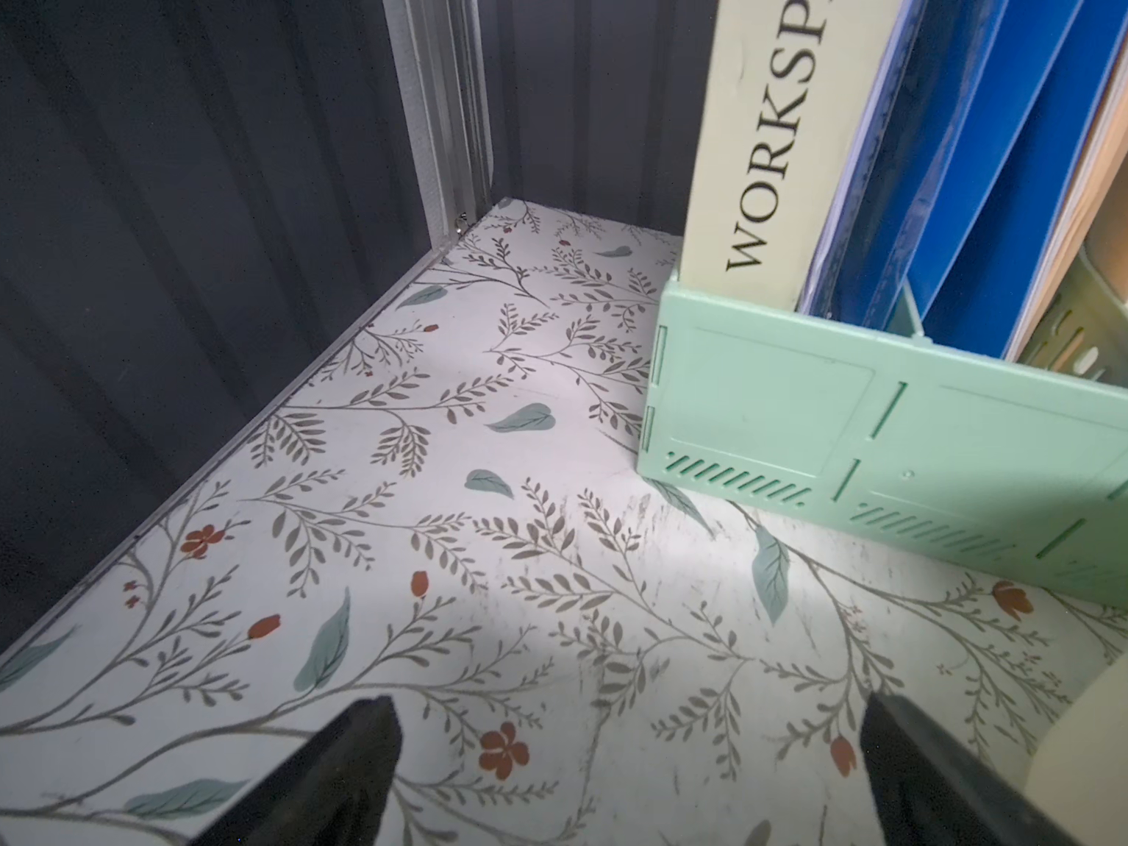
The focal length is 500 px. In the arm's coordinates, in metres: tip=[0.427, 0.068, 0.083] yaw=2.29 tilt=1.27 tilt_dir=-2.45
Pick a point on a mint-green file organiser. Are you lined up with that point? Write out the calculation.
Mint-green file organiser: pixel (1038, 476)
Going straight down, the gripper lands at: (602, 810)
Error right in the image ≈ 0.145 m
Error up in the image ≈ 0.080 m
Image right, in the arm's axes = (cos(yaw), sin(yaw)) = (cos(2.29), sin(2.29)) = (-0.659, 0.752)
Image up, in the arm's axes = (-sin(yaw), cos(yaw)) = (-0.752, -0.659)
Move = error right × image right + error up × image up = 0.145 × (-0.659, 0.752) + 0.080 × (-0.752, -0.659) = (-0.156, 0.056) m
New position = tip + move = (0.427, 0.068) + (-0.156, 0.056) = (0.271, 0.124) m
Length of the move = √((-0.156)² + 0.056²) = 0.166 m
Lined up (within 0.02 m)? 0.166 ≥ 0.02, so no
